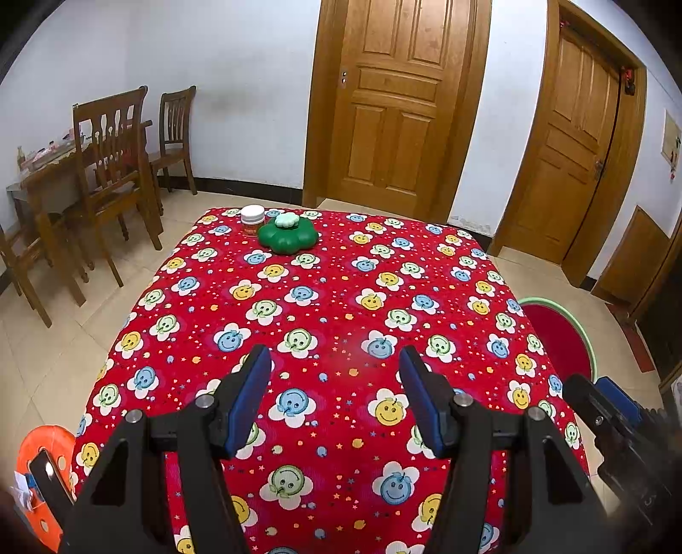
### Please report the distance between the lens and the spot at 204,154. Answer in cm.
The spot at 204,154 sits about 169.6 cm away.

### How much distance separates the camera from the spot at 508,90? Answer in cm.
Around 92.9 cm.

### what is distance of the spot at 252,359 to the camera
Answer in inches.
Roughly 3.8 in.

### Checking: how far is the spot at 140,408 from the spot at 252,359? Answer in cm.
They're about 20.6 cm apart.

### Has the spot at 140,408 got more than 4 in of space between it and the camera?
Yes.

